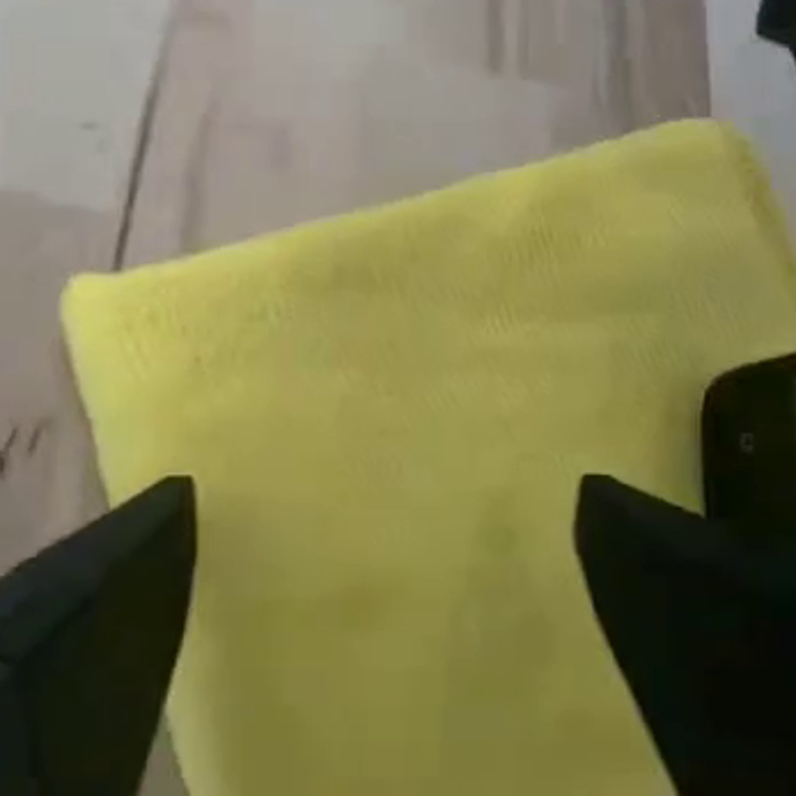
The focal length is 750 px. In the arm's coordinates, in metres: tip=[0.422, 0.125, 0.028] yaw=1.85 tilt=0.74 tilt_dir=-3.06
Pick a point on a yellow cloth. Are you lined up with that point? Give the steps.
Yellow cloth: pixel (446, 349)
Spot straight below the gripper: (354, 542)
Offset right in the picture: about 0.017 m
Offset up in the picture: about 0.037 m
Picture right, in the arm's axes = (cos(yaw), sin(yaw)) = (cos(1.85), sin(1.85)) = (-0.276, 0.961)
Picture up, in the arm's axes = (-sin(yaw), cos(yaw)) = (-0.961, -0.276)
Move = offset right * picture right + offset up * picture up = 0.017 * (-0.276, 0.961) + 0.037 * (-0.961, -0.276) = (-0.040, 0.006) m
New position = tip + move = (0.422, 0.125) + (-0.040, 0.006) = (0.382, 0.131) m
Distance to move = sqrt((-0.040)^2 + 0.006^2) = 0.040 m
Lined up (within 0.02 m)? 0.040 >= 0.02, so no
